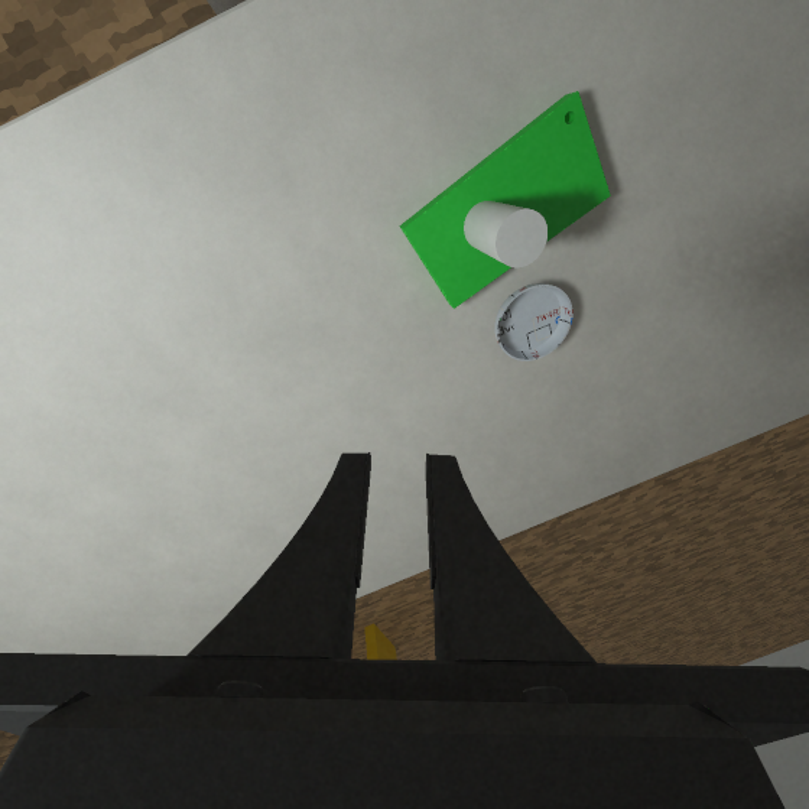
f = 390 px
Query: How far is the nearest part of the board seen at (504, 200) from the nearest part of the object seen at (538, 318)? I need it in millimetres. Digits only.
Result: 21
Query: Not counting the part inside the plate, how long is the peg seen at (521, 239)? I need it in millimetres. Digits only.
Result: 58
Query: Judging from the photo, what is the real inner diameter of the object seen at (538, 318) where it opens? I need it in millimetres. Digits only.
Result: 61
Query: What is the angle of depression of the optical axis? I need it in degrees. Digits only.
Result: 57
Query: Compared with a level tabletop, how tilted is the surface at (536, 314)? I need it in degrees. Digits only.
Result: 0
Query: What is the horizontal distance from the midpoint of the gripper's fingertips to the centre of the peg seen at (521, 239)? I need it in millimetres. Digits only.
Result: 97
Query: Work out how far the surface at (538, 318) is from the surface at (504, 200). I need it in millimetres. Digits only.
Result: 101
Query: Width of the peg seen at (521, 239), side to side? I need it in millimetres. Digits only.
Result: 31
